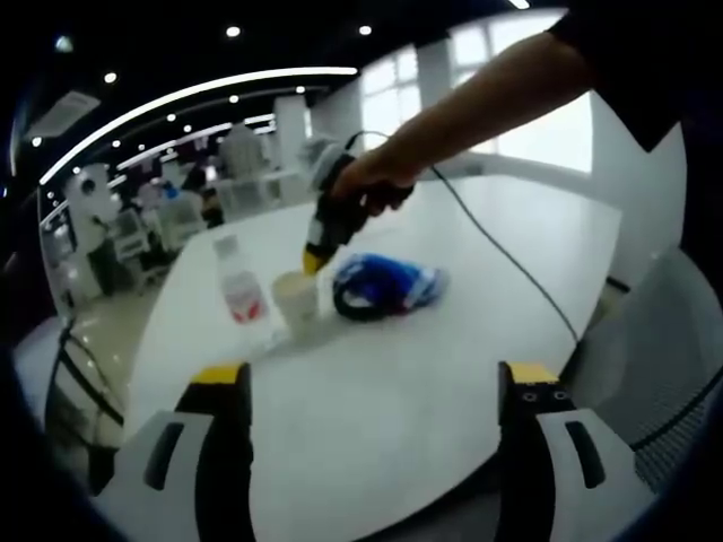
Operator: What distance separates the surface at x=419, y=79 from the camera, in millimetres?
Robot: Approximately 2701 millimetres
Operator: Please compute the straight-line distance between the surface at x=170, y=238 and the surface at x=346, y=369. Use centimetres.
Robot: Approximately 272.2 centimetres
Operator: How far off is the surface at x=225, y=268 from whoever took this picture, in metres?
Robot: Approximately 0.254 metres
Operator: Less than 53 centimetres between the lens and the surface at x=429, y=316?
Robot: Yes
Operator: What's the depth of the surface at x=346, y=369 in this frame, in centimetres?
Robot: Approximately 29.0 centimetres
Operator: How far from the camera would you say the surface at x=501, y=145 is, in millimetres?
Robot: Approximately 2173 millimetres
